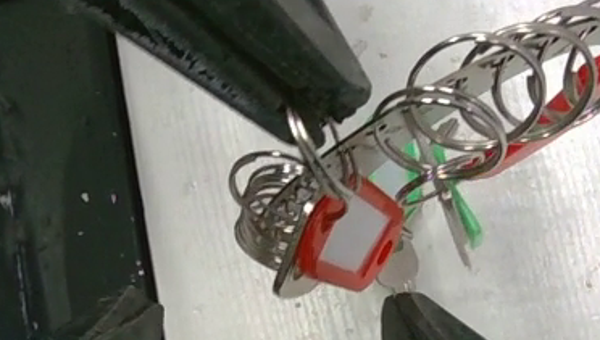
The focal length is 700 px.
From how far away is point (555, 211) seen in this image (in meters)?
0.270

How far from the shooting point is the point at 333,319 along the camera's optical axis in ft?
0.929

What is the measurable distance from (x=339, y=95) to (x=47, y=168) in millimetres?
249

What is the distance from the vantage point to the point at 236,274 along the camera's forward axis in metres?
0.297

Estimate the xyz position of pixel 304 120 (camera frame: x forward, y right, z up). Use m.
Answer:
(0.116, 0.001, 0.008)

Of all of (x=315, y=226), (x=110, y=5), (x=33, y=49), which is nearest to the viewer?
(x=110, y=5)

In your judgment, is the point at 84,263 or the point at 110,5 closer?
the point at 110,5

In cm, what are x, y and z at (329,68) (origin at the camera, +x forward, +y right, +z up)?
(11.0, 0.5, 1.5)

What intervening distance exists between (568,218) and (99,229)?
20.0 cm

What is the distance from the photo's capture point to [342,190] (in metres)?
0.131

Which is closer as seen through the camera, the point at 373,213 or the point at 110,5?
the point at 110,5

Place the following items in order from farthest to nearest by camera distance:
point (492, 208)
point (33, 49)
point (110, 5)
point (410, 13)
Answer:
1. point (33, 49)
2. point (410, 13)
3. point (492, 208)
4. point (110, 5)

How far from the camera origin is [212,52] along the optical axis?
0.106 meters

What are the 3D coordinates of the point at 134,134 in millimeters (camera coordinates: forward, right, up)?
(322, -76, 16)

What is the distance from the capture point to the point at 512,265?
10.62 inches

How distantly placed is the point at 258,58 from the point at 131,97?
229mm

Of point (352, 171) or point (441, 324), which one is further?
point (352, 171)

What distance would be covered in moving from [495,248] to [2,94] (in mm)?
242

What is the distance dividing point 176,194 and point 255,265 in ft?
0.162

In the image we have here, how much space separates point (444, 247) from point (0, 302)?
205mm

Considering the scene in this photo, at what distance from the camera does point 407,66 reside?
0.295 m

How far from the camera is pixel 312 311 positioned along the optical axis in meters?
0.286

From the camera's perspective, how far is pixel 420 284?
277 millimetres
